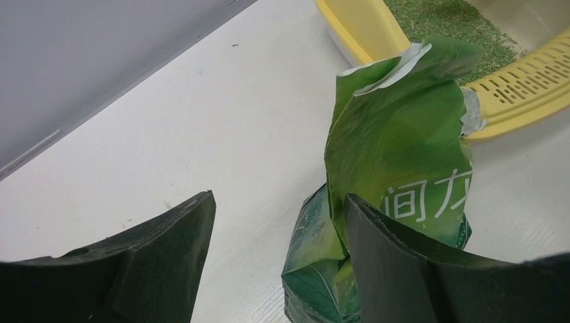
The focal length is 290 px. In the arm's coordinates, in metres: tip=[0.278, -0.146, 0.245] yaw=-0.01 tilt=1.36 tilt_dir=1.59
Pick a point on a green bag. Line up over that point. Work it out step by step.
Green bag: pixel (398, 153)
Spot straight below the gripper: (321, 264)
Offset right in the image ≈ 0.070 m
Offset up in the image ≈ 0.037 m
Image right, in the arm's axes = (cos(yaw), sin(yaw)) = (cos(-0.01), sin(-0.01)) = (1.000, -0.010)
Image up, in the arm's axes = (-sin(yaw), cos(yaw)) = (0.010, 1.000)
Move = offset right × image right + offset up × image up = 0.070 × (1.000, -0.010) + 0.037 × (0.010, 1.000) = (0.070, 0.036) m
Goal = tip + move = (0.278, -0.146) + (0.070, 0.036) = (0.348, -0.110) m
Distance to move = √(0.070² + 0.036²) = 0.079 m
Lined up to begin with (within 0.02 m)? 0.079 ≥ 0.02, so no
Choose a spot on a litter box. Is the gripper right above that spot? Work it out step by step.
Litter box: pixel (523, 92)
Spot straight below the gripper: (321, 264)
Offset right in the image ≈ 0.236 m
Offset up in the image ≈ 0.160 m
Image right, in the arm's axes = (cos(yaw), sin(yaw)) = (cos(-0.01), sin(-0.01)) = (1.000, -0.010)
Image up, in the arm's axes = (-sin(yaw), cos(yaw)) = (0.010, 1.000)
Move = offset right × image right + offset up × image up = 0.236 × (1.000, -0.010) + 0.160 × (0.010, 1.000) = (0.238, 0.158) m
Goal = tip + move = (0.278, -0.146) + (0.238, 0.158) = (0.516, 0.012) m
Distance to move = √(0.238² + 0.158²) = 0.286 m
Lined up (within 0.02 m)? 0.286 ≥ 0.02, so no
